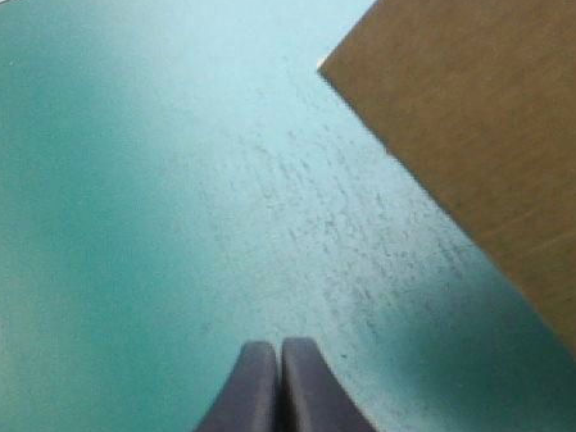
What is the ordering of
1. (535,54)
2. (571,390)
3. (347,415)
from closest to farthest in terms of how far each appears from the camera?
1. (347,415)
2. (535,54)
3. (571,390)

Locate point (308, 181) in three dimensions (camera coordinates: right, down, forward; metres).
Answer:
(0.015, -0.025, 0.459)

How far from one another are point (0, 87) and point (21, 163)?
0.084 m

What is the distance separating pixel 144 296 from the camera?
42.7 centimetres

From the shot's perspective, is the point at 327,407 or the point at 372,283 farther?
the point at 372,283

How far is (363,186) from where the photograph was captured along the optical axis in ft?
1.483

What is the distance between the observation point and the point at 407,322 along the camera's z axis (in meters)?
0.402

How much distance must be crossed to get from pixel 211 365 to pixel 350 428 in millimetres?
327

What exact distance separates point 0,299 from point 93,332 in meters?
0.074

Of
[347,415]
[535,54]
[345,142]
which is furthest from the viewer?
[345,142]

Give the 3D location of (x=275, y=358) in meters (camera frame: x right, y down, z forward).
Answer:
(-0.002, 0.024, 0.108)

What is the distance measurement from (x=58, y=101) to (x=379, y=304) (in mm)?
308

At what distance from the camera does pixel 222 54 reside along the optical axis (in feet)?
1.719

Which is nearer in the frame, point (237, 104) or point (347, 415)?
point (347, 415)

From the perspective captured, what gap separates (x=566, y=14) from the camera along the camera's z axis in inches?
7.93

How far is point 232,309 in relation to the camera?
1.367 ft

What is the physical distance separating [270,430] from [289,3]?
0.502m

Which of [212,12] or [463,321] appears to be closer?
[463,321]

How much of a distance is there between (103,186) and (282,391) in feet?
1.319

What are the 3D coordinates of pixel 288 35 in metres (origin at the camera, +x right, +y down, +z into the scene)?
(0.000, -0.150, 0.527)

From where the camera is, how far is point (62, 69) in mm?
532

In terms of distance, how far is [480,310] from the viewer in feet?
1.315

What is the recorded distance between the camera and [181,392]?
0.393 metres
